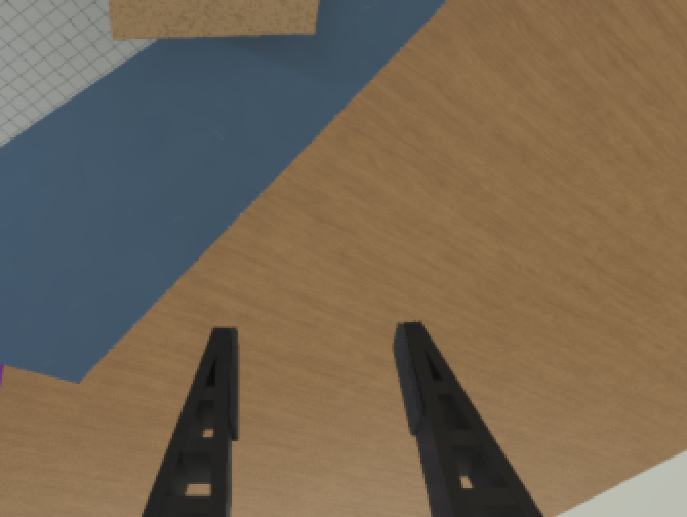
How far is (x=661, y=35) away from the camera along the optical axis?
1.650 meters

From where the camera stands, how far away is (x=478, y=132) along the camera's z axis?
1.732m

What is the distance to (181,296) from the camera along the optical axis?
6.291ft

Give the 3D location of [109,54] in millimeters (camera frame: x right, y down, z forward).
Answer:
(-123, -108, 306)

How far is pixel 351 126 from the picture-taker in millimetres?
1596

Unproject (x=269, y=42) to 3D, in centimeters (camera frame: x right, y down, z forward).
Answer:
(-4.0, -11.9, 32.7)

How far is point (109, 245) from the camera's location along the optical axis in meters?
0.407

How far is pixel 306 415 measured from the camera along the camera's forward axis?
266.6 centimetres

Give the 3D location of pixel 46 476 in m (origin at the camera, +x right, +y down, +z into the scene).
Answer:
(-1.220, 0.887, 2.528)

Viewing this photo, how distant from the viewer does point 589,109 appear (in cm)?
177.9

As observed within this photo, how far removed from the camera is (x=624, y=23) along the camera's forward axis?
158.8cm

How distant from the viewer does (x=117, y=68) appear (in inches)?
12.34
